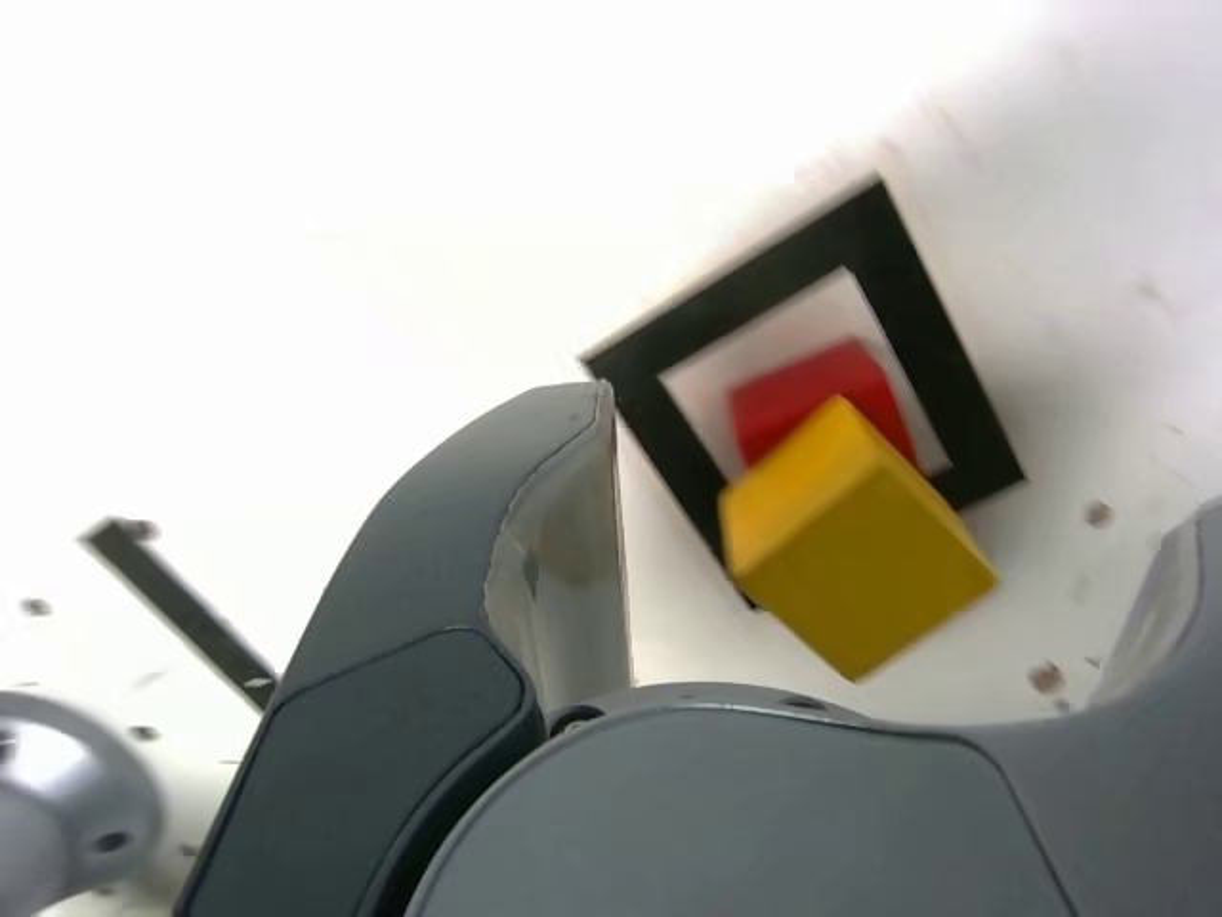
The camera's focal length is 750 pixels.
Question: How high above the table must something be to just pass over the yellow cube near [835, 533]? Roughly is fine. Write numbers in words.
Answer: seventy-six millimetres

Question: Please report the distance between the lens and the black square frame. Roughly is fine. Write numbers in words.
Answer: two hundred four millimetres

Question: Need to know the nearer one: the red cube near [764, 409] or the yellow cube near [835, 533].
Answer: the yellow cube

